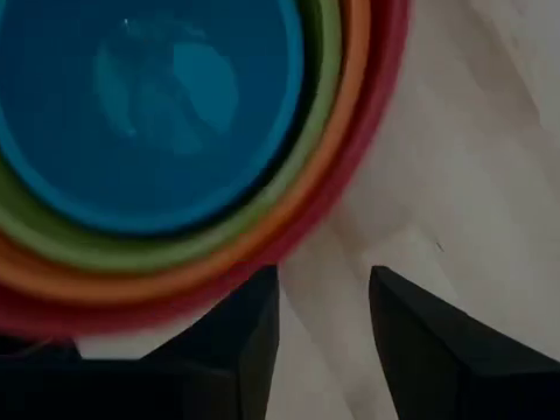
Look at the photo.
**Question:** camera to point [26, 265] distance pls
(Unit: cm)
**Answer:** 15.7 centimeters

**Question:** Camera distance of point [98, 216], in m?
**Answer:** 0.166 meters

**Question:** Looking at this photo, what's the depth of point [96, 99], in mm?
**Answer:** 197 millimeters

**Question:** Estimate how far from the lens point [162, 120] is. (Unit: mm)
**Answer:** 197 millimeters

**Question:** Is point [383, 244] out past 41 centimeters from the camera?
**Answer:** no

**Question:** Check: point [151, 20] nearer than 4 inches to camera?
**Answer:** no

